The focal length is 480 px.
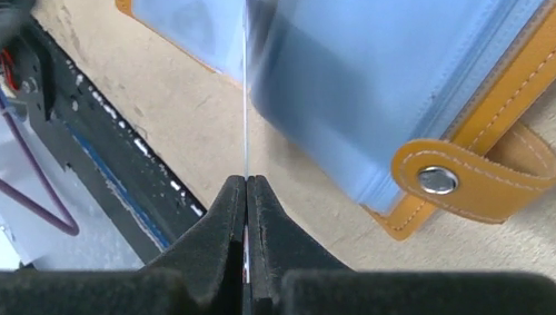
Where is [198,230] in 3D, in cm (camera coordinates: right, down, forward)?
(-1.6, 1.5, 9.8)

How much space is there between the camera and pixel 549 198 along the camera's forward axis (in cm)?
13.4

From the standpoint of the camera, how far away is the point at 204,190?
0.270m

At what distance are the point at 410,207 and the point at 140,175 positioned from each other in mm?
206

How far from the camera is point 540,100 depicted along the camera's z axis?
124mm

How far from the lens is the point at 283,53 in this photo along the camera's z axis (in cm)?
16.4

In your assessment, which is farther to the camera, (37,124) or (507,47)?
(37,124)

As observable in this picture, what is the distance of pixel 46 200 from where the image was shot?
1.664 feet

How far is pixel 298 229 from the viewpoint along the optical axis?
9.8 cm

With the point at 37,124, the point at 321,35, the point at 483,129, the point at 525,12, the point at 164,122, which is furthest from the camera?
the point at 37,124

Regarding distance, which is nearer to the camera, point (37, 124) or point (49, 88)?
point (49, 88)

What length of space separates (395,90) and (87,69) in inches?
9.54

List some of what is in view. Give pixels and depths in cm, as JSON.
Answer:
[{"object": "shiny metal snap", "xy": [438, 180], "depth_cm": 12.2}]

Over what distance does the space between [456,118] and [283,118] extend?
0.067 meters

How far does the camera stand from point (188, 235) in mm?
95

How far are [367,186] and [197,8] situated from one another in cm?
9.3

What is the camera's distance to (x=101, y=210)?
393 mm

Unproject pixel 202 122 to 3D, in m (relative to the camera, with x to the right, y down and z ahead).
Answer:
(-0.038, -0.017, 0.240)
